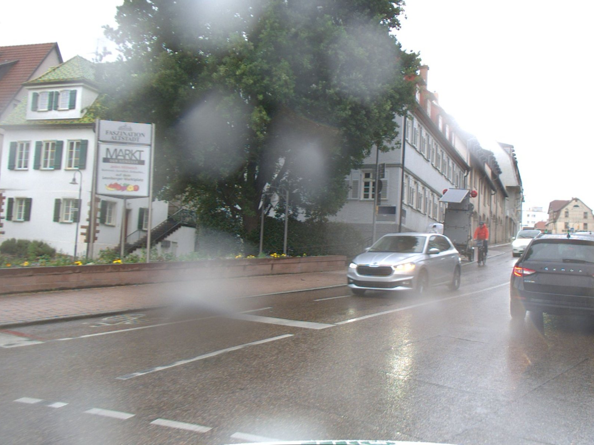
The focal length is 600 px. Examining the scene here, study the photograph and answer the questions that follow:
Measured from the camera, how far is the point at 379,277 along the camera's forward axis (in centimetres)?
1353

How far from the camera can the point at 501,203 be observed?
78.4 meters

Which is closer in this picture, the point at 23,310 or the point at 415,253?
the point at 23,310

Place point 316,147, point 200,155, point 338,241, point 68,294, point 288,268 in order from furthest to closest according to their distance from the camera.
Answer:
point 338,241
point 316,147
point 200,155
point 288,268
point 68,294

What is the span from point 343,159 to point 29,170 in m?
22.5

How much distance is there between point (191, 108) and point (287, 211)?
6.72 meters

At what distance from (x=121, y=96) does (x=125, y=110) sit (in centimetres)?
58

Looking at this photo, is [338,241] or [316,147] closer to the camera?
[316,147]

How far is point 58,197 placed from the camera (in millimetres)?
35832

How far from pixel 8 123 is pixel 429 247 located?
31.9 meters

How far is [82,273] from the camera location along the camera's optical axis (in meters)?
13.0

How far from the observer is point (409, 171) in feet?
98.1

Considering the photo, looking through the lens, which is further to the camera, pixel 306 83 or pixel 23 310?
pixel 306 83

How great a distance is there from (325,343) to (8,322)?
484cm

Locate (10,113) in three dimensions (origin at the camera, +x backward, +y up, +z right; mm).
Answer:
(-45359, 7758, -21287)

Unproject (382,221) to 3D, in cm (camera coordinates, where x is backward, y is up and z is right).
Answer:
(-2846, 3, 407)

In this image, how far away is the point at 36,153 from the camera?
3690cm

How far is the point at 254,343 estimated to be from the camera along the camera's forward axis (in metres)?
7.77

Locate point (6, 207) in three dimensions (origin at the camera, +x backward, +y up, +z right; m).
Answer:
(-37.38, 0.89, -17.78)

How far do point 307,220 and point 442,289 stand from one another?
1096 centimetres

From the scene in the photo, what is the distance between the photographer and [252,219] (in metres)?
23.3

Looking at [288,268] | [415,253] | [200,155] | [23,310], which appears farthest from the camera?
[200,155]

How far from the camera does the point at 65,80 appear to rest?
120ft
